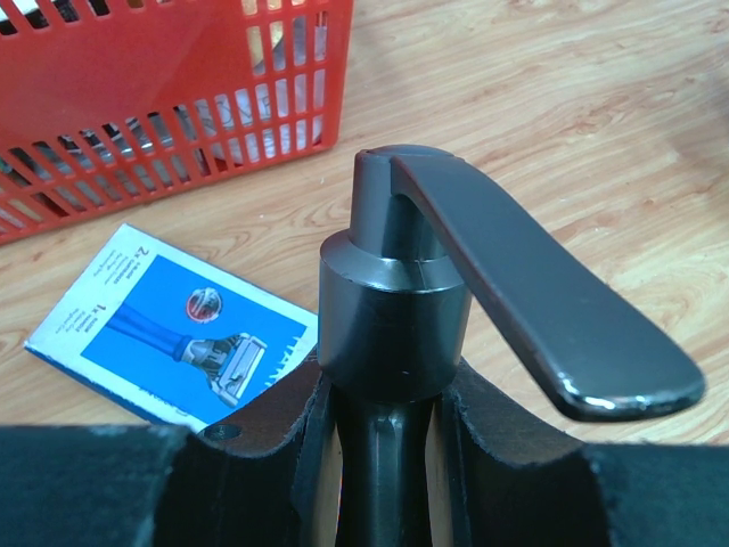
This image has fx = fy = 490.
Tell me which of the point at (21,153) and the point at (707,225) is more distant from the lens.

point at (707,225)

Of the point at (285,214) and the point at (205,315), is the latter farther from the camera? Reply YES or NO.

NO.

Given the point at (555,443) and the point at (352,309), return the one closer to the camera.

point at (555,443)

